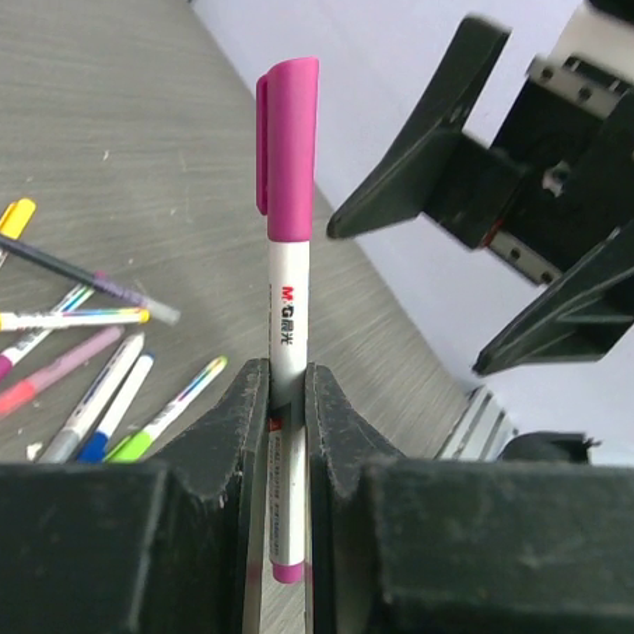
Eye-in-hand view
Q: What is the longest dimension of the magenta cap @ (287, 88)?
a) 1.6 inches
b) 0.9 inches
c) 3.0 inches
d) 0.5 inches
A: a
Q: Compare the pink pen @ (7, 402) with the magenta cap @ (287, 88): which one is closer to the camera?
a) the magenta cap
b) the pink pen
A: a
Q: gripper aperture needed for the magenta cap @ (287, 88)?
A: 0.5 inches
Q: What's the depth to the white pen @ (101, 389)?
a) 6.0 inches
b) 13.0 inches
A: b
